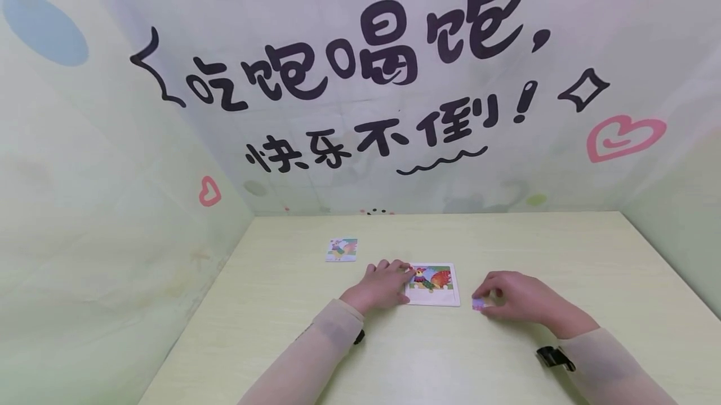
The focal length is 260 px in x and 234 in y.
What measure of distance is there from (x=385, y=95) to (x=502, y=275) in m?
0.416

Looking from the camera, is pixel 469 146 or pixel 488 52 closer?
pixel 488 52

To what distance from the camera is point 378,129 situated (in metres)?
0.535

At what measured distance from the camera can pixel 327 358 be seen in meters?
0.400

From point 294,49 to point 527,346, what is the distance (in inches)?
27.11

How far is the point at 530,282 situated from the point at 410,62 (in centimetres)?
45.3

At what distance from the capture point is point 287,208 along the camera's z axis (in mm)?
772

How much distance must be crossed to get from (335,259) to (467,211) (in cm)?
37.5

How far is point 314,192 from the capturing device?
2.301 ft

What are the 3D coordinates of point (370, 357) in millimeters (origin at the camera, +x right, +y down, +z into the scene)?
(16, 306, 461)

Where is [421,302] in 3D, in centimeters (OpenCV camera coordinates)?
(12.0, 22.8, 53.0)

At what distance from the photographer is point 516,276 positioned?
0.456 metres

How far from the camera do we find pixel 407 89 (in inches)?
18.38

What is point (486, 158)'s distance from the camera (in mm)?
572

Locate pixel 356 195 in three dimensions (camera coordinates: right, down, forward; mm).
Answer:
(-14, -17, 698)

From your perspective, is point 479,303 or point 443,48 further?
point 479,303

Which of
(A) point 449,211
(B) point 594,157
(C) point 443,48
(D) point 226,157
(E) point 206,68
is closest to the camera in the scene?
(C) point 443,48

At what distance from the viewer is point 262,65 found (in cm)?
45.7

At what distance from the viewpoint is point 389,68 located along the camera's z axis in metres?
0.442

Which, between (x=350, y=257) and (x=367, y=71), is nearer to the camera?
(x=367, y=71)

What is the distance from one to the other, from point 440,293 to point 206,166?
619mm

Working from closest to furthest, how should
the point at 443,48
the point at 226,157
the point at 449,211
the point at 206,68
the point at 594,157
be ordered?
the point at 443,48 < the point at 206,68 < the point at 594,157 < the point at 226,157 < the point at 449,211

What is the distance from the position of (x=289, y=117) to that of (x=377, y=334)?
49.7cm
